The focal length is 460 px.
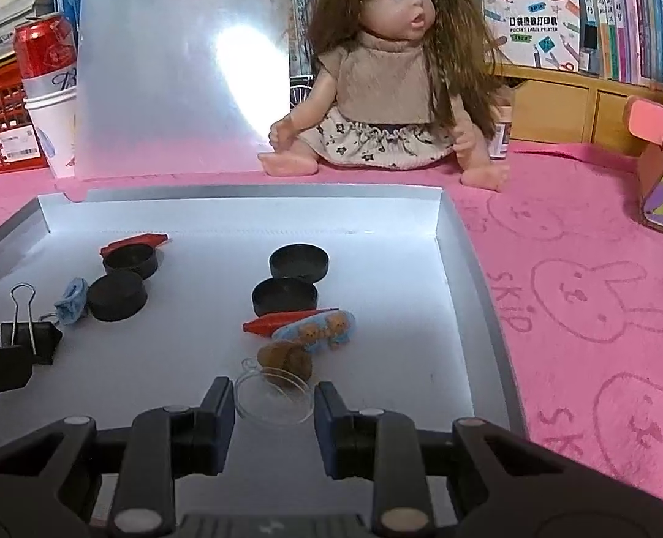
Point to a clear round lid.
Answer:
(272, 401)

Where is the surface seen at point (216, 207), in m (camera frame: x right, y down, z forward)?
(-0.075, -0.041, 0.294)

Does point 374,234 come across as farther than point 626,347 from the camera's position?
Yes

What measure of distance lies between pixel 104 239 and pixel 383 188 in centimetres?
19.3

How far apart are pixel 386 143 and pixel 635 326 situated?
27.1 cm

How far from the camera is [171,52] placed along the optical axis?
1.315 feet

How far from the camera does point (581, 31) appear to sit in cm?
40.4

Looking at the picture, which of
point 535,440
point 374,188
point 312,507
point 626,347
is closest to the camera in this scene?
point 312,507

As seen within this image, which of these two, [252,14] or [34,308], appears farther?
[252,14]

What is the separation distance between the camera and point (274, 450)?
16.2 centimetres

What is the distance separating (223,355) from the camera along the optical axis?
0.668 ft

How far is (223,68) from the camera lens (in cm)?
40.8

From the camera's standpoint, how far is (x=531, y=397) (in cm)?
18.5

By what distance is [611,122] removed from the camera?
432mm

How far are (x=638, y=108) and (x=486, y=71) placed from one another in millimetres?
146

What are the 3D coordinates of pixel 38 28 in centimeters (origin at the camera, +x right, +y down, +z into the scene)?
(-28.2, -24.5, 33.9)

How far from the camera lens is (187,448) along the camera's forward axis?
0.086 m

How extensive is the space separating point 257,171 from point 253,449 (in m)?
0.296
